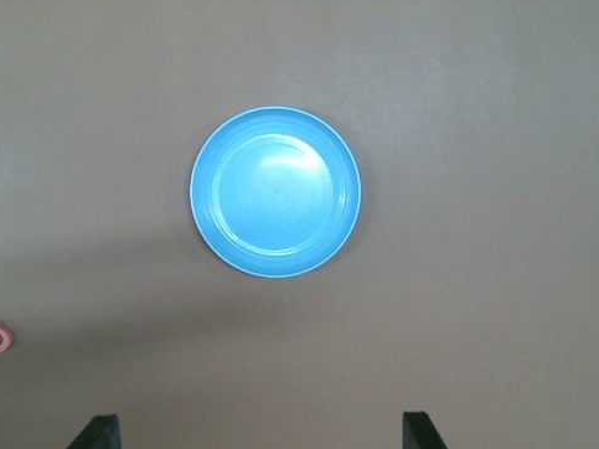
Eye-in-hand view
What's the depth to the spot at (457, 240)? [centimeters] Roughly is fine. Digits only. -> 59
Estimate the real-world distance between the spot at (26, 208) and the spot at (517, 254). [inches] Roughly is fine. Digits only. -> 24
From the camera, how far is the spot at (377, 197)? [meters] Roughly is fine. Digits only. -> 0.58
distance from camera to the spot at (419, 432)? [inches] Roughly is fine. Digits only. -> 5
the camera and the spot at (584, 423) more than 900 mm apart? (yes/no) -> no
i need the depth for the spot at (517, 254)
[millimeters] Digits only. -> 597
